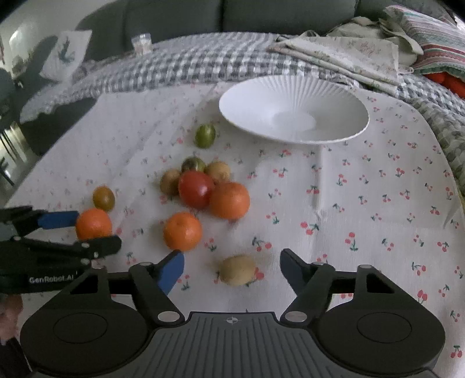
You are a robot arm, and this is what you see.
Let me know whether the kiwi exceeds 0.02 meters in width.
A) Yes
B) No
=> A
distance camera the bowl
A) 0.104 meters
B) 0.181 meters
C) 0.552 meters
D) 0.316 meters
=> D
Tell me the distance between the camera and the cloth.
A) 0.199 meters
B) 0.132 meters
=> A
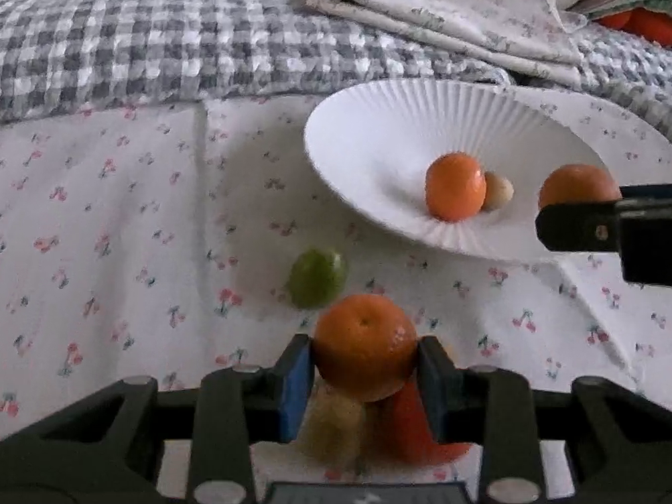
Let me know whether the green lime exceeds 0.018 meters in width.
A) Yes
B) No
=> A
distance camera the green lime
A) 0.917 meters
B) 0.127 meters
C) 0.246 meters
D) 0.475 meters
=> C
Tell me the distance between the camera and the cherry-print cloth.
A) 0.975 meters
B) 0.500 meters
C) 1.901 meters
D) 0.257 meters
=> D
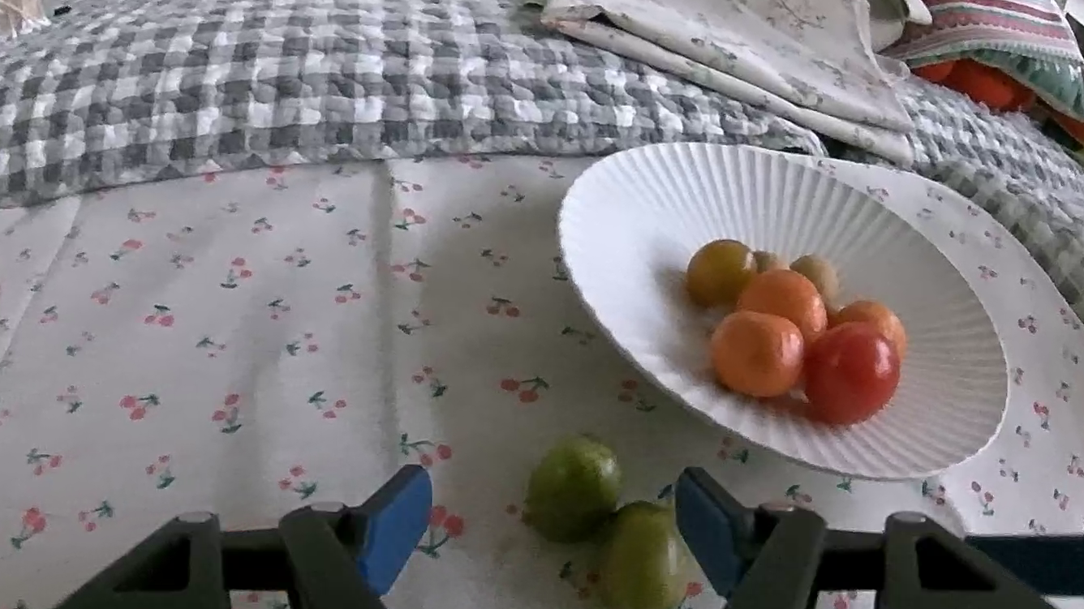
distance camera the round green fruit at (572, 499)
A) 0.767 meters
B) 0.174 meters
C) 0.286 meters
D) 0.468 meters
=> B
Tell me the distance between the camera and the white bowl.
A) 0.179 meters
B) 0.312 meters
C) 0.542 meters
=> B
